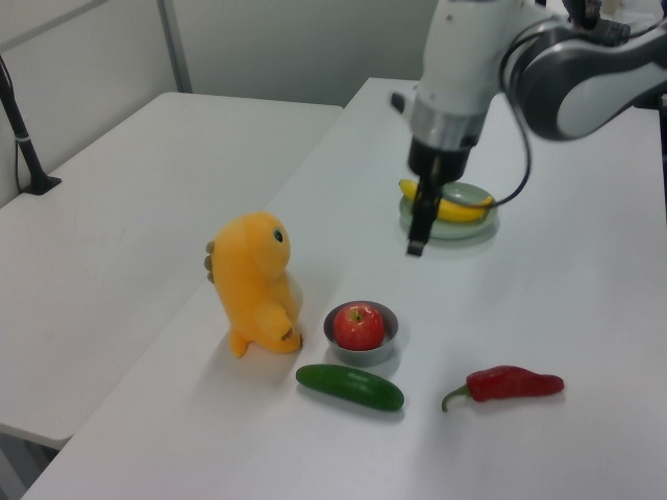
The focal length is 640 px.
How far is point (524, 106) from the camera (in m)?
0.666
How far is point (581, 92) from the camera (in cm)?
62.5
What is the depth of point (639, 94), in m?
0.656
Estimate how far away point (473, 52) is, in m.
0.668
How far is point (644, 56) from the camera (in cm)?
62.8
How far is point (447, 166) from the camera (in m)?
0.775
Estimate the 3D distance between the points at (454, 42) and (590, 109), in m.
0.154
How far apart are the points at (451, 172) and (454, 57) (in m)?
0.154
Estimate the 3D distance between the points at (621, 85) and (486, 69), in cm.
13.6
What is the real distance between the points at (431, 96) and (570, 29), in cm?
15.9
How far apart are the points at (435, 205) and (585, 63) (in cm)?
23.8
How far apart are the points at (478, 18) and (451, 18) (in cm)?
2.8
